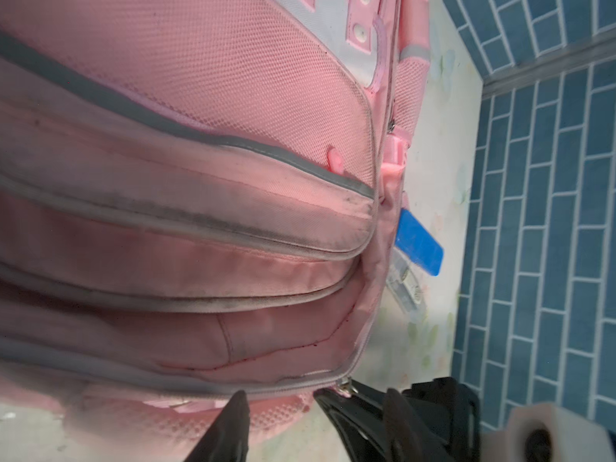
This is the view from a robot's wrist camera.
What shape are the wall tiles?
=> Rectangular.
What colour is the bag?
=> Pink with grey trim.
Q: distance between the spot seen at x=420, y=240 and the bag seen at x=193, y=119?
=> Just about 357 millimetres.
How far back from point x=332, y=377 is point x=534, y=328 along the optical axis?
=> 362 millimetres farther.
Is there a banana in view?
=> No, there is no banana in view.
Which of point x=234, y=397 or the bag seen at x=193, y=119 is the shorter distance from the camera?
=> Point x=234, y=397 is nearer the lens.
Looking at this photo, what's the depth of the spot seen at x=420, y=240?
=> 400 millimetres.
